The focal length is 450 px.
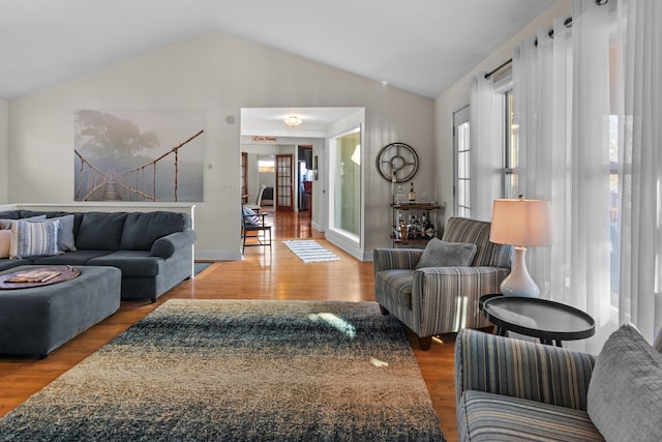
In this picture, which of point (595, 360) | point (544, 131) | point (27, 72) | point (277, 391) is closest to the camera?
point (595, 360)

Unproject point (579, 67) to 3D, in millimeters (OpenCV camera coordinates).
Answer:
(1417, -872, 2537)

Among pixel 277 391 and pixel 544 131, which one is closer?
pixel 277 391

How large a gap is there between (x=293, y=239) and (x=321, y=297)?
469cm

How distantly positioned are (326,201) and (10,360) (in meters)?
6.84

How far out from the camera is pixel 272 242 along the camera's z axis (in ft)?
28.2

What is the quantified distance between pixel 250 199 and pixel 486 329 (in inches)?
552

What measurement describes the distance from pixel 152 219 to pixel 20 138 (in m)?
3.53

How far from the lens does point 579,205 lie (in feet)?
8.36

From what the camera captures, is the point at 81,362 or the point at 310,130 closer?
the point at 81,362

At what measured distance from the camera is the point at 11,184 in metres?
6.77

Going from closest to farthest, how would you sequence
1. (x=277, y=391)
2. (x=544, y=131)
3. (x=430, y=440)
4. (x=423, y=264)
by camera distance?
(x=430, y=440)
(x=277, y=391)
(x=544, y=131)
(x=423, y=264)

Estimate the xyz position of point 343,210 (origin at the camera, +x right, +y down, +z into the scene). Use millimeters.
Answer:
(246, -197, 8484)

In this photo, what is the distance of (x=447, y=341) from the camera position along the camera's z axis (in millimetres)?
3287

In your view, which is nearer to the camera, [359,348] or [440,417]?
[440,417]

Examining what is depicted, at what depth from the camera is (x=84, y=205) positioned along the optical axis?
6105 mm

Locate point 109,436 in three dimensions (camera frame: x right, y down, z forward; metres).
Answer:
(-0.97, 0.94, 1.95)

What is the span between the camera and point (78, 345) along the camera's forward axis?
3.13m

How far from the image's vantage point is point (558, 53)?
2.84 meters

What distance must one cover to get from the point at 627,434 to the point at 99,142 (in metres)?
7.18

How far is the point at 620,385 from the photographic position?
1.18 meters

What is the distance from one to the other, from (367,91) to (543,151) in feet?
13.0

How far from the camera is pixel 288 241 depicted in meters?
8.70
